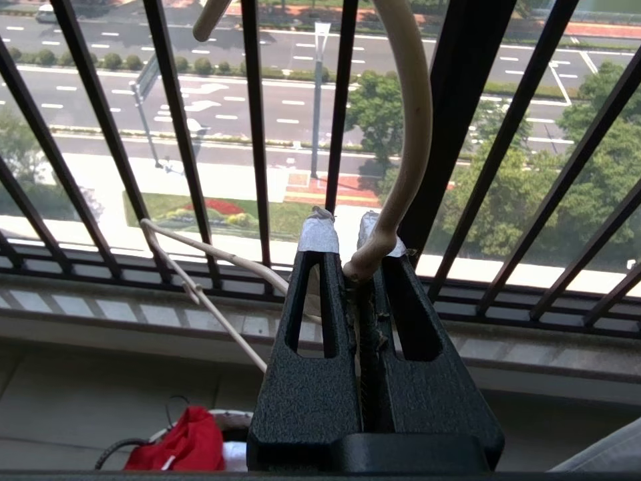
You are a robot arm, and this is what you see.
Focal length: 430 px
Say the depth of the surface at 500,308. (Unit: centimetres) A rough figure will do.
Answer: 102
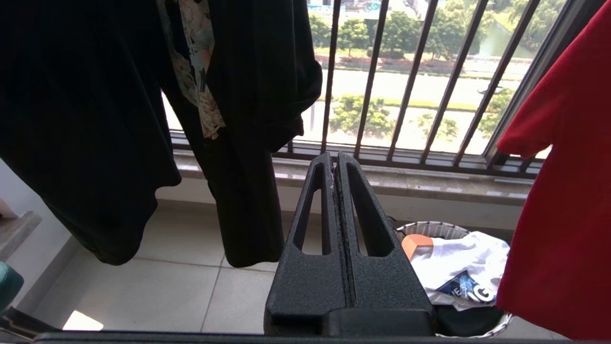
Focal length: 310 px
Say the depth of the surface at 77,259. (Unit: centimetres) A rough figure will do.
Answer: 130
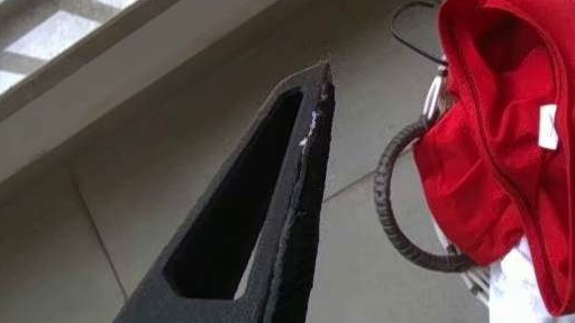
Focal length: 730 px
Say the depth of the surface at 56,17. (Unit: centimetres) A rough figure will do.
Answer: 86
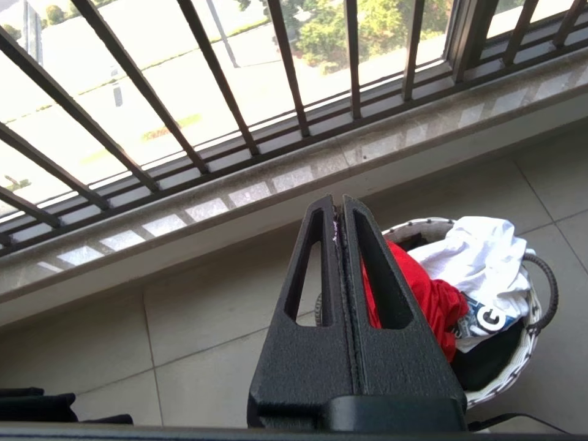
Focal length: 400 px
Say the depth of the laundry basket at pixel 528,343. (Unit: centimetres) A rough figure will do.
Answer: 70
